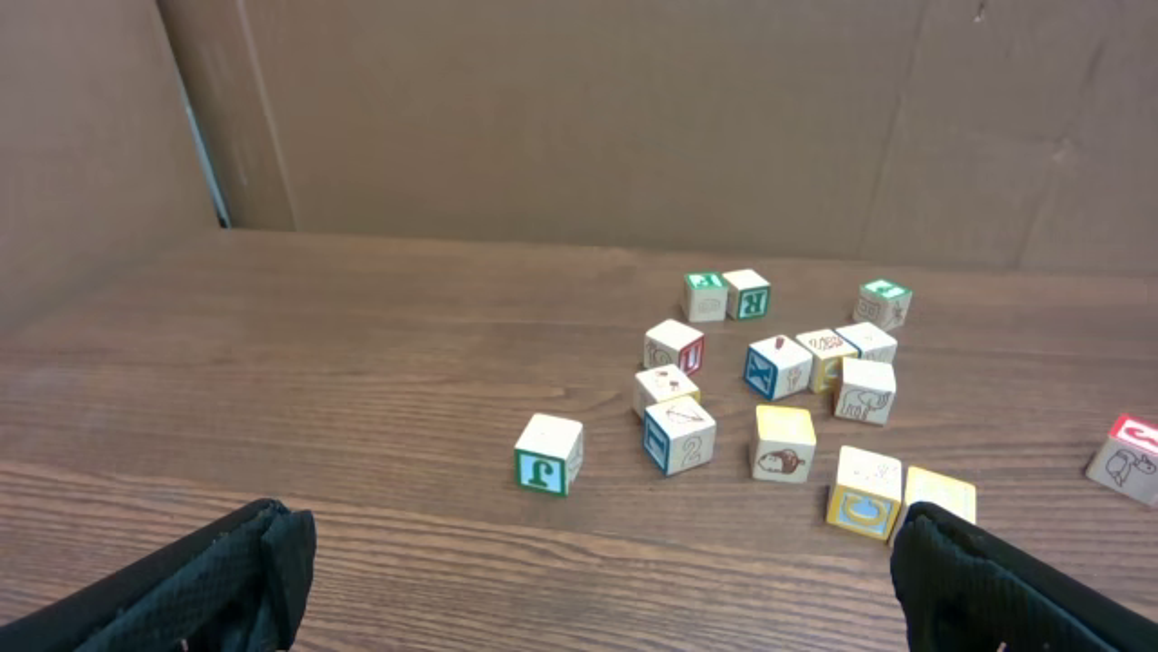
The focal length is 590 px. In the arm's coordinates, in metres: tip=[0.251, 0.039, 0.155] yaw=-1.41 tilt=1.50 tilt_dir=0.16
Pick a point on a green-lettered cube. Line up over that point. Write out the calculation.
Green-lettered cube: at (549, 451)
Spot straight below the gripper: below the picture
Gap right in the picture ≈ -0.016 m
Gap up in the picture ≈ 0.171 m
Picture right, in the arm's axes = (cos(yaw), sin(yaw)) = (cos(-1.41), sin(-1.41)) = (0.160, -0.987)
Picture up, in the arm's axes = (-sin(yaw), cos(yaw)) = (0.987, 0.160)
Move = gap right × picture right + gap up × picture up = -0.016 × (0.160, -0.987) + 0.171 × (0.987, 0.160) = (0.166, 0.043) m
Goal = tip + move = (0.251, 0.039) + (0.166, 0.043) = (0.417, 0.082) m
Distance to move = √(0.166² + 0.043²) = 0.171 m
Lined up before moving (within 0.02 m)? 0.171 ≥ 0.02, so no
